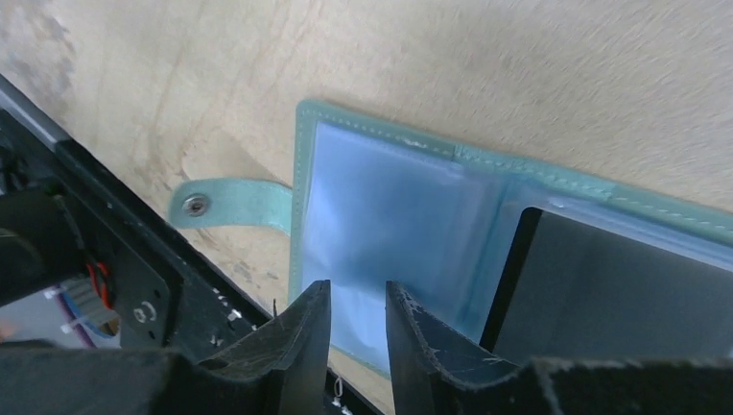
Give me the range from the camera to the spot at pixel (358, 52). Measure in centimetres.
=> I'd estimate 13.6 centimetres.
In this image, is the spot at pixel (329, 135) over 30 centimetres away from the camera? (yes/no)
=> No.
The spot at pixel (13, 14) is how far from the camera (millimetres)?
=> I'd say 246 millimetres.
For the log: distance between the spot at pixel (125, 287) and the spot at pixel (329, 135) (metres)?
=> The distance is about 0.195 metres.
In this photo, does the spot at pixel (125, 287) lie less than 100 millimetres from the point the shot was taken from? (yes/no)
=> No.
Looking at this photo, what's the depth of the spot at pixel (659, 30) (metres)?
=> 0.095 metres.
